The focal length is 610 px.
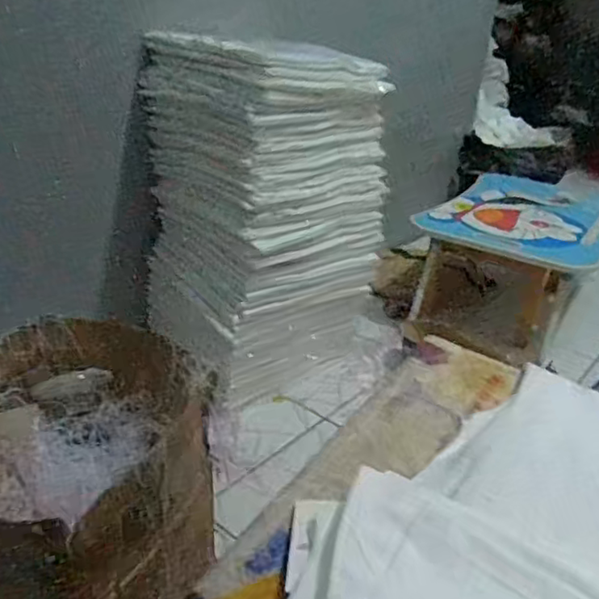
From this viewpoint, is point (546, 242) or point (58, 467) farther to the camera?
point (546, 242)

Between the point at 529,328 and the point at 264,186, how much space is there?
730mm

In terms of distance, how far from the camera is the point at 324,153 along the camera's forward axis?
1.030 metres

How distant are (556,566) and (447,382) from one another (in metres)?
0.207

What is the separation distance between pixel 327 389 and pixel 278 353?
131mm

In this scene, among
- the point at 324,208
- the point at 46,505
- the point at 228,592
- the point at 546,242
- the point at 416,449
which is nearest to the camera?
the point at 228,592

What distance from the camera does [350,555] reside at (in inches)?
15.64

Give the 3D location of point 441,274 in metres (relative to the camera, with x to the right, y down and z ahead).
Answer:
(0.319, -0.055, 1.373)

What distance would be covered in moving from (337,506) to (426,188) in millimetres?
1797

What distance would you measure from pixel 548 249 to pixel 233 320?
2.311 feet

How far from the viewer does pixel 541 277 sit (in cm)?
130.3

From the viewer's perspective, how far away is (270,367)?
114.4 cm

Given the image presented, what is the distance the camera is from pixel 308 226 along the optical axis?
106.8 centimetres

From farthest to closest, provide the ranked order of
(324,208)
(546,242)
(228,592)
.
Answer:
(546,242) > (324,208) > (228,592)

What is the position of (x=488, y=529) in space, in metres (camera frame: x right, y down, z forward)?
(0.131, 0.159, 0.426)

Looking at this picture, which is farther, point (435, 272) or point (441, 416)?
point (435, 272)

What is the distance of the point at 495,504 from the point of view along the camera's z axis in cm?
44.3

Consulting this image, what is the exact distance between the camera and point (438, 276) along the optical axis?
137.4 centimetres

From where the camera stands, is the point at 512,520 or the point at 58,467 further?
the point at 58,467

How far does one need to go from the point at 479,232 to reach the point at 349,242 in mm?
368

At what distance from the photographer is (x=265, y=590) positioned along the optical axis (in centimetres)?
41.2

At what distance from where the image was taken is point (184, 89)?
967mm

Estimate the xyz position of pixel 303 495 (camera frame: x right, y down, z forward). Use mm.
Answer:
(3, 150, 471)
